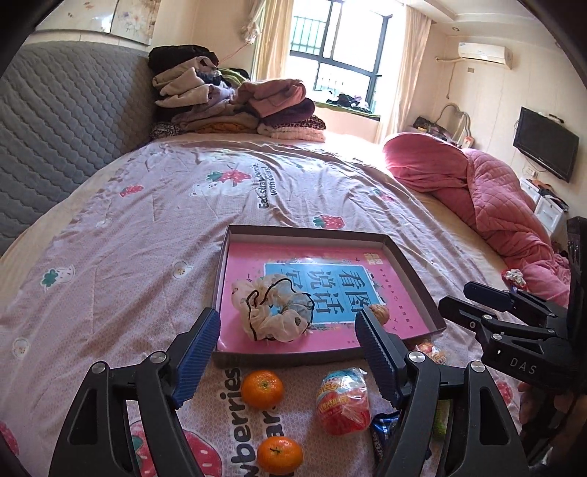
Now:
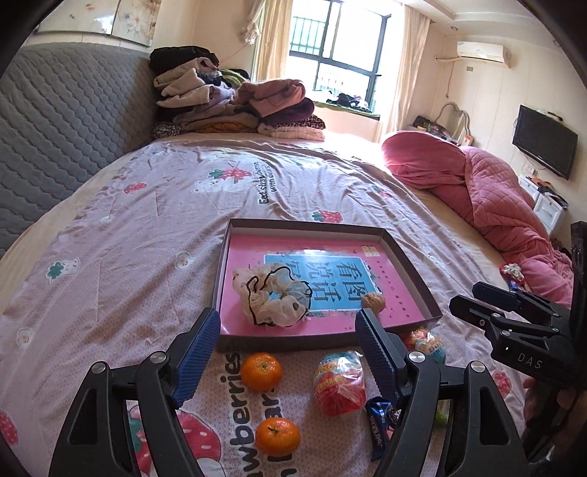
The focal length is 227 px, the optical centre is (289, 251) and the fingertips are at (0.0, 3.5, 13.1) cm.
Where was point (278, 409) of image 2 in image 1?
[279, 427]
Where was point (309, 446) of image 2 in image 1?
[312, 463]
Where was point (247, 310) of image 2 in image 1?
[247, 327]
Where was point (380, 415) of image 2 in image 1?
[383, 431]
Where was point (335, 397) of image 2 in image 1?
[339, 417]
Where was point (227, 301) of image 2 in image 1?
[226, 313]
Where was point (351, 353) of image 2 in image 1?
[355, 370]
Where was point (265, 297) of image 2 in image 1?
[266, 312]
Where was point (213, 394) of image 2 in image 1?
[213, 412]
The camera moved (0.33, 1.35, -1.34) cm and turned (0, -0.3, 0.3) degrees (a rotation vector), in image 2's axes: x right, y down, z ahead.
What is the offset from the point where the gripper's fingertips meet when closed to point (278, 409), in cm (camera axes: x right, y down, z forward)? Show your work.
Same point in image 1: (279, 427)
Lens distortion: too large to triangulate
Depth by eye: about 18.1 cm
Right of the camera: about -1.1 cm
Down from the camera: about 15.3 cm
Offset = (right, down, depth) - fingertips = (-1.1, 15.3, 18.1) - (0.0, 3.5, 13.1) = (-1.1, 11.8, 5.0) cm
Between the fingers? no
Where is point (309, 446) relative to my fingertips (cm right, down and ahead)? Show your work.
Same point in image 1: (312, 463)
Lens distortion: too large to triangulate
Depth by eye: about 15.1 cm
Right of the camera: about 1.8 cm
Down from the camera: about 18.0 cm
Offset = (right, down, depth) - fingertips = (1.8, 18.0, 15.1) - (0.0, 3.5, 13.1) = (1.8, 14.5, 2.0) cm
Between the fingers? no
